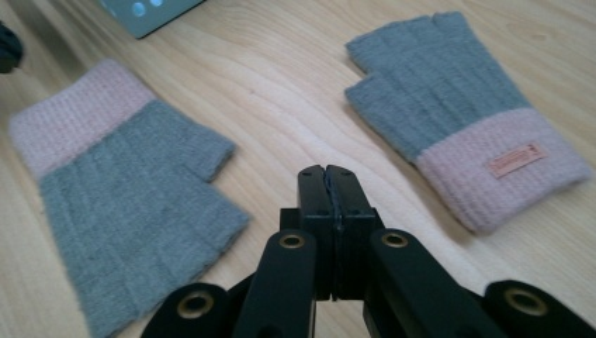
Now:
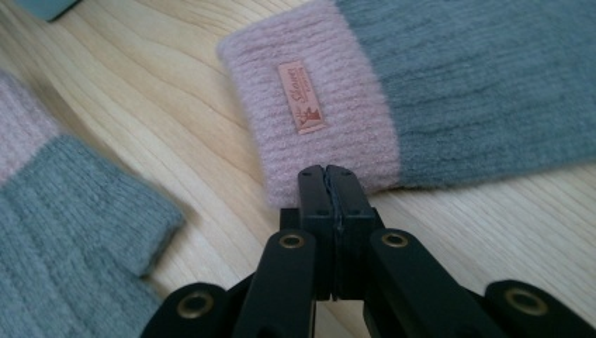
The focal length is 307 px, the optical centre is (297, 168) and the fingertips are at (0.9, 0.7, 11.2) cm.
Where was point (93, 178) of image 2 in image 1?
[177, 124]
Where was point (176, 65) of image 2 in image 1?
[227, 67]
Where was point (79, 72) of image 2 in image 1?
[159, 69]
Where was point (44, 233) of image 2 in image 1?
[145, 154]
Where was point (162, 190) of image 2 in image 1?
[218, 136]
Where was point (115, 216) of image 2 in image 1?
[192, 145]
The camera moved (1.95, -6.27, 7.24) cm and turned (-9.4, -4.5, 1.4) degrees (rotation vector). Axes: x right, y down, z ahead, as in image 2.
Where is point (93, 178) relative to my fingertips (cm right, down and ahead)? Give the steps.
In image 1: (177, 124)
Lens distortion: small
Corrected for the turn = (177, 124) rotated by (9.4, 4.5, -1.4) degrees = (199, 76)
Shift in x = 199 - 93 = 106 px
Pixels from centre = 199 - 297 = -98 px
Depth = (focal length · move right - pixels from centre · move ahead) / shift = (307 · 1.95 - (-98) · 7.24) / 106 = (598.65 - (-709.52)) / 106 = 1308.17 / 106 = 12.3 cm
Right of the camera = (x - centre x) · depth / focal length = (93 - 297) · 12.3 / 307 = -8.2 cm
Down from the camera = (y - centre y) · depth / focal length = (178 - 168) · 12.3 / 307 = 0.4 cm
Offset = (right, down, depth) - fingertips = (-8.2, 0.4, 12.3) - (0.9, 0.7, 11.2) = (-9.1, -0.3, 1.1) cm
Between the fingers? no
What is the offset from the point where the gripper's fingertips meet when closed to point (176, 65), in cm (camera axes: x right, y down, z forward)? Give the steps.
In image 1: (227, 67)
Lens distortion: small
Corrected for the turn = (227, 67) rotated by (9.4, 4.5, -1.4) degrees = (245, 11)
Shift in x = 245 - 176 = 69 px
Pixels from centre = 245 - 297 = -52 px
Depth = (focal length · move right - pixels from centre · move ahead) / shift = (307 · 1.95 - (-52) · 7.24) / 69 = (598.65 - (-376.48)) / 69 = 975.13 / 69 = 14.1 cm
Right of the camera = (x - centre x) · depth / focal length = (176 - 297) · 14.1 / 307 = -5.6 cm
Down from the camera = (y - centre y) · depth / focal length = (65 - 168) · 14.1 / 307 = -4.7 cm
Offset = (right, down, depth) - fingertips = (-5.6, -4.7, 14.1) - (0.9, 0.7, 11.2) = (-6.5, -5.4, 2.9) cm
Between the fingers? no
